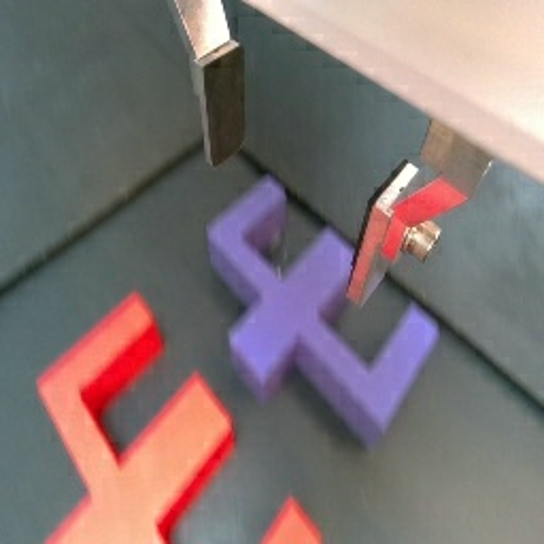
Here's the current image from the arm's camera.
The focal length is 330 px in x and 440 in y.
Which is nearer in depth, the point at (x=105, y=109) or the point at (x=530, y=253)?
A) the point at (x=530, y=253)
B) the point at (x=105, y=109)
A)
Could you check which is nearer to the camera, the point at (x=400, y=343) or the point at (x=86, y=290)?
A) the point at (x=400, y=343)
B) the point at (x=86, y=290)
A)
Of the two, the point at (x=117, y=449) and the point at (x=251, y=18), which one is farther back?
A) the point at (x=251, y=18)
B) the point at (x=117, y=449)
A)
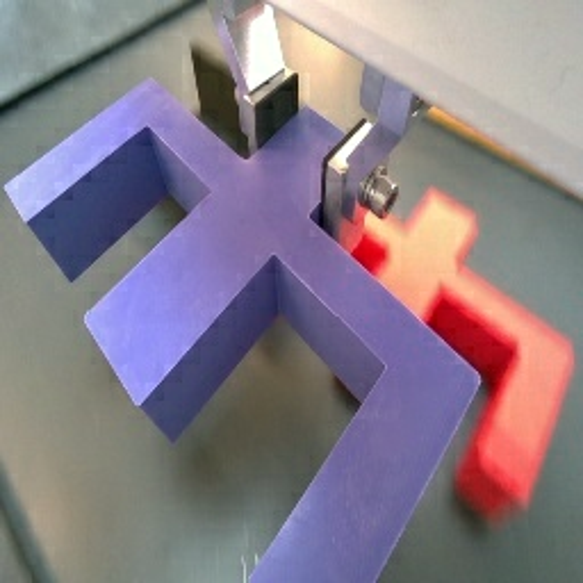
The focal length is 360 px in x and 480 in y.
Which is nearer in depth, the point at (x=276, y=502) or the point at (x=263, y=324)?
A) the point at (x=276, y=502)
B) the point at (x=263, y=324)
B)
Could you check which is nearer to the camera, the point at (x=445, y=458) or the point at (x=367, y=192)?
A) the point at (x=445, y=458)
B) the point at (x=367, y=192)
B)
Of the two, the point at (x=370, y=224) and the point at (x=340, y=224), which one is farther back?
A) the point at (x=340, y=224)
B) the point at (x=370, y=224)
B)
